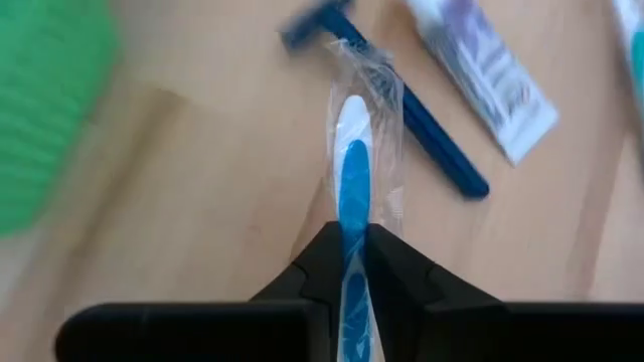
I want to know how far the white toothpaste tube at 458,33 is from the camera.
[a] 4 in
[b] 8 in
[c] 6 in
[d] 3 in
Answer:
[c] 6 in
